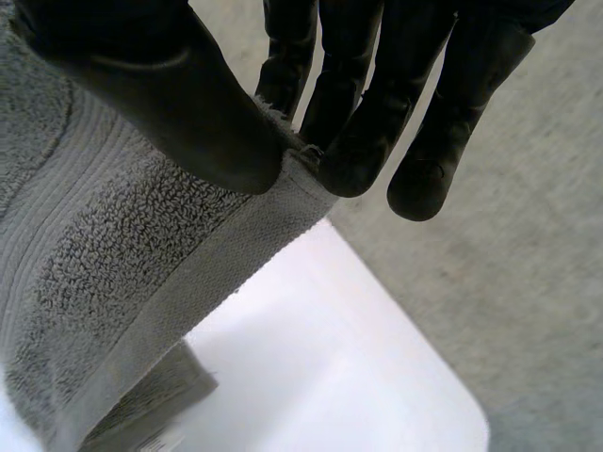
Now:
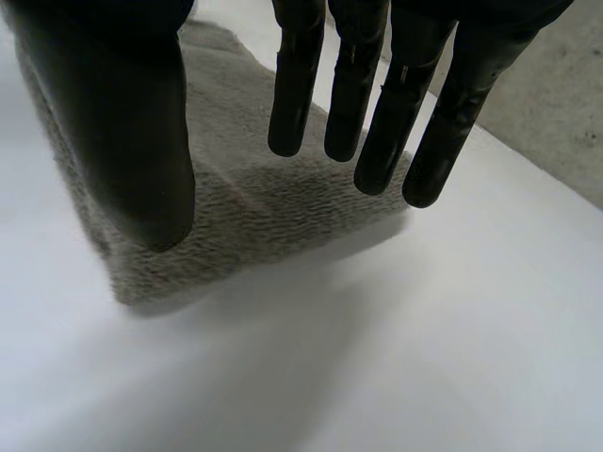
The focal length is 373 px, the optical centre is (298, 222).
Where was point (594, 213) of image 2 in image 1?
[348, 261]
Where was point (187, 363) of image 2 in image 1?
out of view
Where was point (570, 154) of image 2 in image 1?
[346, 212]
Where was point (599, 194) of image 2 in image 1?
[360, 247]
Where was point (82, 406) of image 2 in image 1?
out of view
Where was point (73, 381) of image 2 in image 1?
out of view
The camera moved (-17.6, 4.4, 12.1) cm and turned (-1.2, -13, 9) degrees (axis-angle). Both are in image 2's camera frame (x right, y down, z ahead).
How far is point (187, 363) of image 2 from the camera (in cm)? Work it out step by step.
Match in image 1: out of view, so can't triangulate
Estimated depth ≈ 21.4 cm
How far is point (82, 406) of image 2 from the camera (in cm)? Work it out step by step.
Match in image 1: out of view, so can't triangulate
Estimated depth ≈ 18.6 cm
